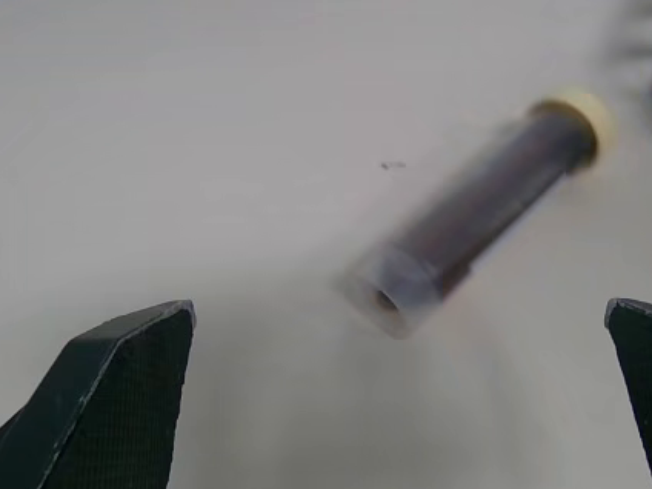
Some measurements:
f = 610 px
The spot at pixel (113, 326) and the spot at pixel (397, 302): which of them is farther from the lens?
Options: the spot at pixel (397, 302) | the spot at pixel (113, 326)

the spot at pixel (397, 302)

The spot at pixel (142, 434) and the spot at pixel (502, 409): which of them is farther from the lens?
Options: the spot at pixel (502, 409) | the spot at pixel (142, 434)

the spot at pixel (502, 409)

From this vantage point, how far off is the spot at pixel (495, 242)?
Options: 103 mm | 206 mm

206 mm

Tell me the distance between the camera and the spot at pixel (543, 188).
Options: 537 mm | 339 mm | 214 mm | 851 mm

214 mm

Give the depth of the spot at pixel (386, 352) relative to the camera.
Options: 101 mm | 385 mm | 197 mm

197 mm

